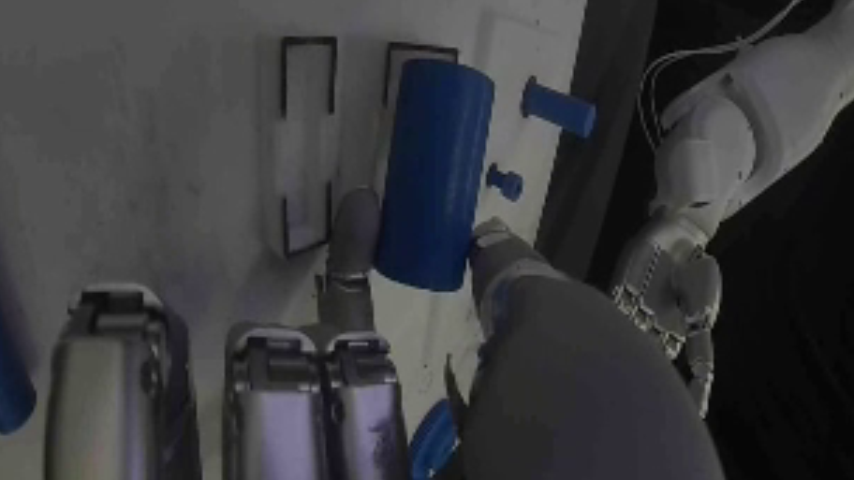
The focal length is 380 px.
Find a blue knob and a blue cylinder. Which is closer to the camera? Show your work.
Blue knob: at (571, 113), depth ≈ 19.5 cm
Blue cylinder: at (445, 108), depth ≈ 10.8 cm
Comparison: 10.8 < 19.5
Closer: blue cylinder
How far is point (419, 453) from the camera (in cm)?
28.8
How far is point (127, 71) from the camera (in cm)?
7.1
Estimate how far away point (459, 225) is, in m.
0.118
